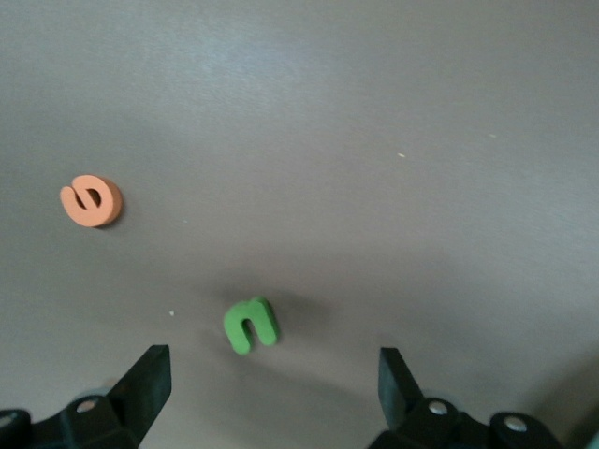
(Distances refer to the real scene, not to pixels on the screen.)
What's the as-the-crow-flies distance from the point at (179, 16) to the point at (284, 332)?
16.4 centimeters.
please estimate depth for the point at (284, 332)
18.8 centimeters.
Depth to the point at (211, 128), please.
17.7 centimeters.
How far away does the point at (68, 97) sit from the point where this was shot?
17.9 centimeters.
